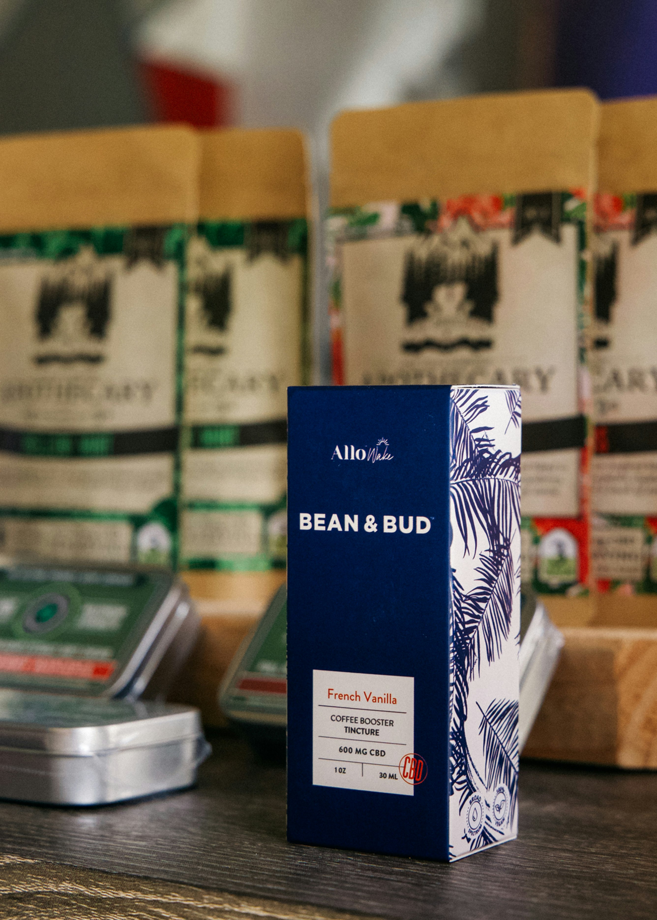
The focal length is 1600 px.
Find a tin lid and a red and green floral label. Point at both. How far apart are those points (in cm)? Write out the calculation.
Tin lid: pixel (260, 671), depth ≈ 46.5 cm
Red and green floral label: pixel (481, 336), depth ≈ 49.2 cm
Gap across the image ≈ 12.0 cm
Depth gap = 49.2 − 46.5 = 2.7 cm
Total distance = √(gap across the image² + depth gap²) = √(12.0² + 2.7²) = 12.3 cm
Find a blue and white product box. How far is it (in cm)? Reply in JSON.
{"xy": [405, 617], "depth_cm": 37.6}
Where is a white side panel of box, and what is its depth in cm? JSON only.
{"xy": [486, 614], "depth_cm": 38.3}
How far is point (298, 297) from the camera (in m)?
0.528
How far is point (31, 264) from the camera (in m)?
0.548
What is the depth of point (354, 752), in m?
0.379
